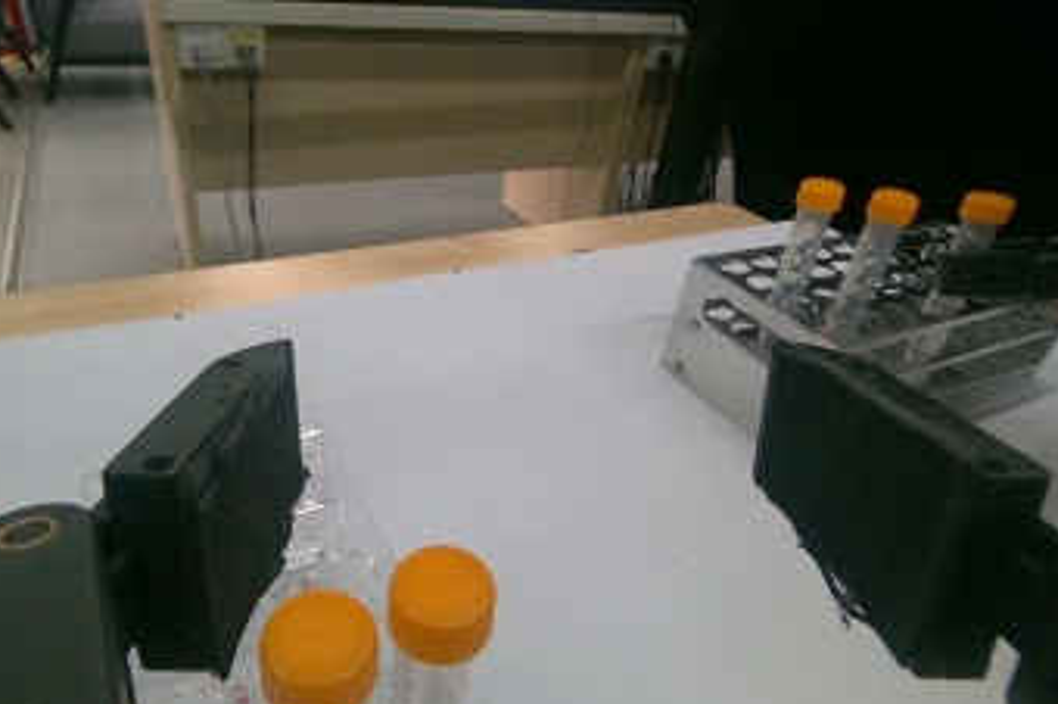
* **the orange cap at (443, 587) - width:** 1.9 centimeters
* **the orange cap at (443, 587) distance from viewpoint:** 12.9 centimeters
